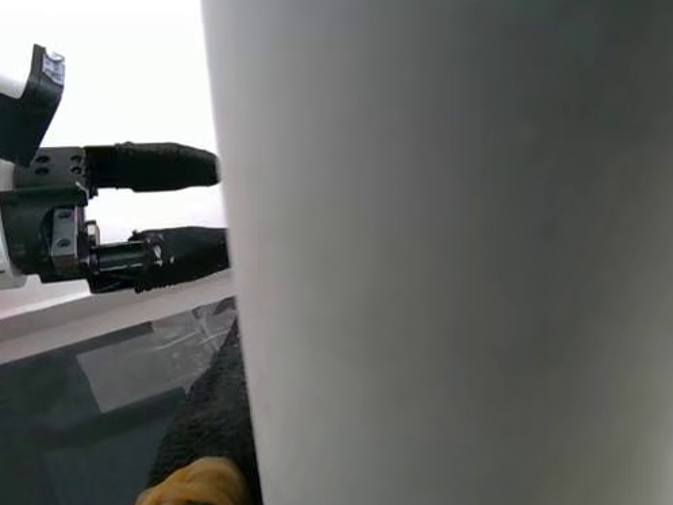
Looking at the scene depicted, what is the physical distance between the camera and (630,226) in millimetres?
45

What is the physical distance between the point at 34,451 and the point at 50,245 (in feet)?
0.39

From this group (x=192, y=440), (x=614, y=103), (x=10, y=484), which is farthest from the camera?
(x=10, y=484)

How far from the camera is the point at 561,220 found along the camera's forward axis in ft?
0.15

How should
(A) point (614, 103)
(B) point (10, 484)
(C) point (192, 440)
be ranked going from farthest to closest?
(B) point (10, 484)
(C) point (192, 440)
(A) point (614, 103)

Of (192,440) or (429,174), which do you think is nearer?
(429,174)

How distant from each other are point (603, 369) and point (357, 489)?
3.0cm

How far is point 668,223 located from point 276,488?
5.2 centimetres

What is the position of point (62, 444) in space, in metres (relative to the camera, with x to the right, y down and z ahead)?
(-0.154, 0.109, 0.309)

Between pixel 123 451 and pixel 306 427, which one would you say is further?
pixel 123 451

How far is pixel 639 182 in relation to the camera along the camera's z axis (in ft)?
0.14

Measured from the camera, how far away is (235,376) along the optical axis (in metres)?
0.07

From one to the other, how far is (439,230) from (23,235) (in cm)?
28.2

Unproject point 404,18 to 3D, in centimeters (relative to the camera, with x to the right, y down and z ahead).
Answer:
(0.6, -1.9, 4.3)

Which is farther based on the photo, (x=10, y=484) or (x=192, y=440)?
(x=10, y=484)

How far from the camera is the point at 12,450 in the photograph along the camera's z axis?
1.004 ft

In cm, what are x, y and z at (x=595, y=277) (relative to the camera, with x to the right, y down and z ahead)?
(2.3, 0.2, 4.7)

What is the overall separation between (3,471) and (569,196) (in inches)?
13.42

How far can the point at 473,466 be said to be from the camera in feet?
0.18

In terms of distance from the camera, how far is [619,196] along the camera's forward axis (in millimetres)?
45

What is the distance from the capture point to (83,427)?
320mm

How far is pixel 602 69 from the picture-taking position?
0.138 feet
